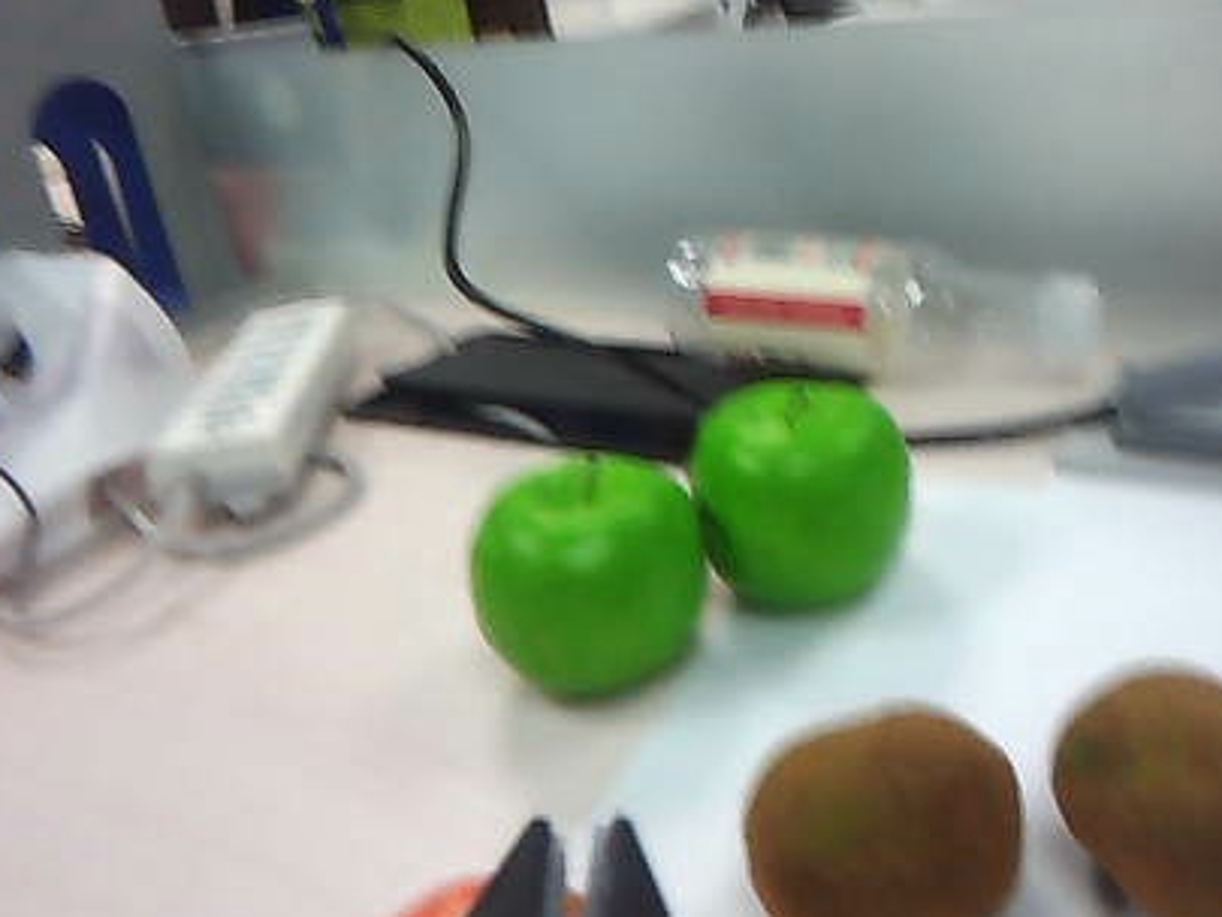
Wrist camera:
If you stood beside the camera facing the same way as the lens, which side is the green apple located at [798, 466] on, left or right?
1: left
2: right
2: right
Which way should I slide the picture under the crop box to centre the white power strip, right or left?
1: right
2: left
1: right
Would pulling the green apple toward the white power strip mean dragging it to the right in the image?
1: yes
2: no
2: no
